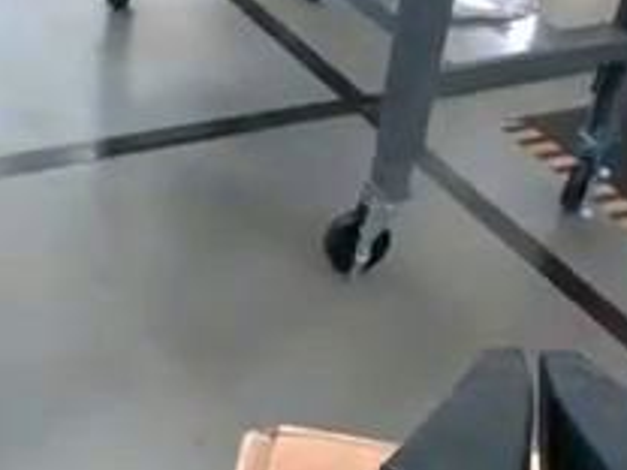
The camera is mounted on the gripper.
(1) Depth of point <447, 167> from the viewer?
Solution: 7.1 feet.
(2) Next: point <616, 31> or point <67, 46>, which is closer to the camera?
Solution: Point <616, 31>.
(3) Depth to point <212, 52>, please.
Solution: 8.1 feet.
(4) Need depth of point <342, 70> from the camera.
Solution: 8.1 feet.
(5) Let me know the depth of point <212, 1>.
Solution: 8.8 feet.
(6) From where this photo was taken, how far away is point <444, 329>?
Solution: 5.6 feet.
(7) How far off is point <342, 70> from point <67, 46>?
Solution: 2.2 feet.
